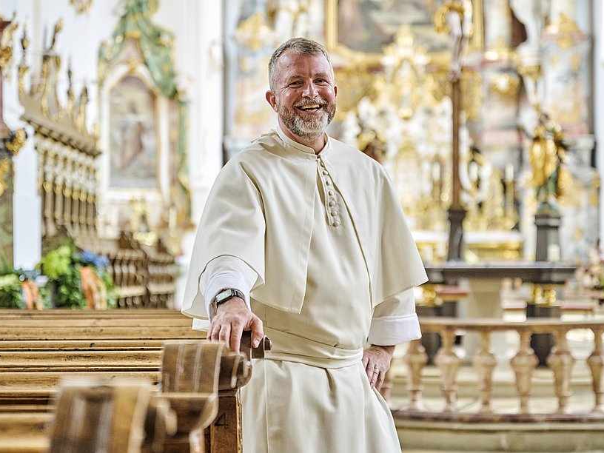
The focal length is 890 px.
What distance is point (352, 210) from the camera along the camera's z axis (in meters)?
2.27

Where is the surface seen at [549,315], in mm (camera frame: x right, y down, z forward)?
(2152, 775, 7705)

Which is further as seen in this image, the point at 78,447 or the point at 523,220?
the point at 523,220

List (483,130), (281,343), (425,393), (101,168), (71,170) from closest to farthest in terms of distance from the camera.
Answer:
(281,343) < (425,393) < (71,170) < (101,168) < (483,130)

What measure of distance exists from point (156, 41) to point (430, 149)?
5.62 metres

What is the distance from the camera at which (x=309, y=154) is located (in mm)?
2289

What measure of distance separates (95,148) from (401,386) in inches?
220

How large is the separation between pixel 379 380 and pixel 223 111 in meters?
16.7

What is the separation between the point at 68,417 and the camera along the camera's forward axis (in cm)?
102

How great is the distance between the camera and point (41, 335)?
2.80m

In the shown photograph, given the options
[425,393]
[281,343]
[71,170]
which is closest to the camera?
[281,343]

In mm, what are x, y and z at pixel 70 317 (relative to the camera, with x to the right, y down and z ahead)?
(-962, 380, 3706)

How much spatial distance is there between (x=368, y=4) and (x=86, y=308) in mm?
13343

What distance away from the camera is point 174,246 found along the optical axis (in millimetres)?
16197

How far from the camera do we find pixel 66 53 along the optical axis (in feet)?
37.8

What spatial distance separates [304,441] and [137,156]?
14.8 m

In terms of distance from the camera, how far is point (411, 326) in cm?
236

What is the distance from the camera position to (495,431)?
5047mm

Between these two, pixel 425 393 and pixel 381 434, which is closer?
pixel 381 434

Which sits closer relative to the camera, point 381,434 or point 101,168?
point 381,434

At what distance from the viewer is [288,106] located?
217 centimetres

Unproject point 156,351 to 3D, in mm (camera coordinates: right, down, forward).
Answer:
(-378, 326, 2315)

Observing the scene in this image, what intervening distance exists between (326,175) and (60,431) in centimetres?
137
